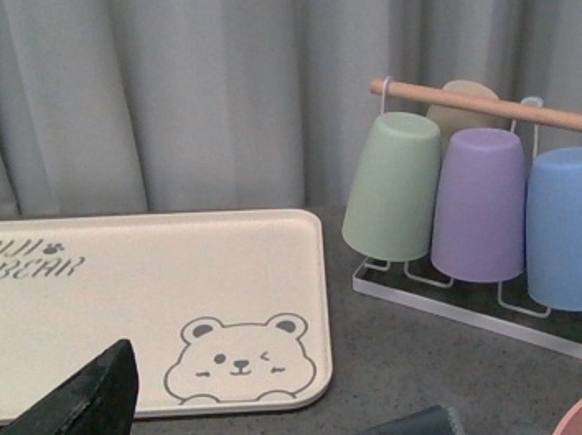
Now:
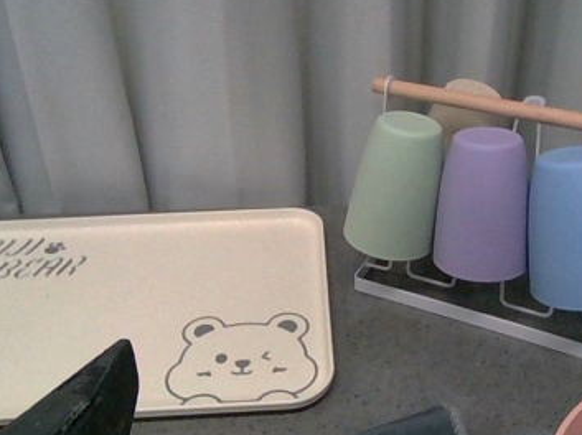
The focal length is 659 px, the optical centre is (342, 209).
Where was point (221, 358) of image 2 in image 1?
[220, 358]
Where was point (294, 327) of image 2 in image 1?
[292, 327]
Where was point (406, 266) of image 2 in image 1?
[404, 266]
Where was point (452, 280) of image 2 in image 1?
[450, 281]
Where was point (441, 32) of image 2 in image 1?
[438, 33]
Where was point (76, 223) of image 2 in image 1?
[75, 224]
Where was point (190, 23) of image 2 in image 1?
[189, 25]
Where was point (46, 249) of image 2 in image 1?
[45, 250]
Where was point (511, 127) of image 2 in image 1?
[509, 128]
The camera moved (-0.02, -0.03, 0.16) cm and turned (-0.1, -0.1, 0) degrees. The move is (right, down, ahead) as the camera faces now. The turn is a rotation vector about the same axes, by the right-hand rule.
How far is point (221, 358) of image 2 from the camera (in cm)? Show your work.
In image 1: (220, 358)
Lens distortion: small
With the camera's turn undone = (220, 358) rotated by (0.1, 0.1, 0) degrees = (221, 357)
Parallax in y = 357 - 358 = -1 px, too small to triangulate
Depth by eye ~ 51.9 cm
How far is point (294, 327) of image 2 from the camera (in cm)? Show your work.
In image 1: (292, 327)
Lens distortion: small
With the camera's turn undone = (292, 327) rotated by (0.1, 0.1, 0) degrees = (293, 326)
Parallax in x = 293 - 294 = -1 px, too small to triangulate
Depth by eye ~ 55.0 cm
